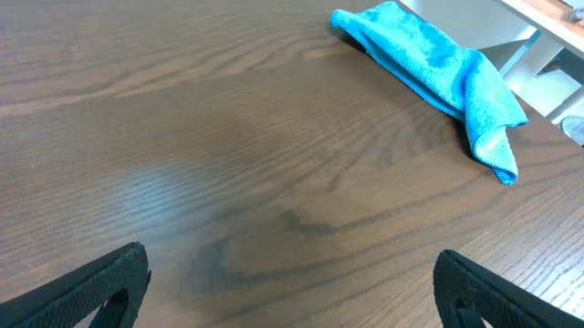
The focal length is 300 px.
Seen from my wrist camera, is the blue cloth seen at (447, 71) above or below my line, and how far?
Up 2.3 centimeters
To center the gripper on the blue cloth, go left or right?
Right
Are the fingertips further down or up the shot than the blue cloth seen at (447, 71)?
Down
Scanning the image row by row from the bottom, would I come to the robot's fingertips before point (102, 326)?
No
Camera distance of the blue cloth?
Approximately 36.8 centimeters
